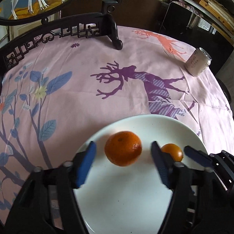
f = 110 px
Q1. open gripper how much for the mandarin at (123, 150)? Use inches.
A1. about 1.8in

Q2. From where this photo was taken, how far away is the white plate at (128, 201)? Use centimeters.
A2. about 12.8cm

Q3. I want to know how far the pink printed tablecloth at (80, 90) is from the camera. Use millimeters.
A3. about 188mm

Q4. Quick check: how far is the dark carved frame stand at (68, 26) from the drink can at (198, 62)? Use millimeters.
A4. about 378mm

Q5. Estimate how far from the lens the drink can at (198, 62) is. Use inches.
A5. about 9.8in

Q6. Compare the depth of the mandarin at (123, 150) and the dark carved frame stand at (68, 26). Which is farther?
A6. the dark carved frame stand

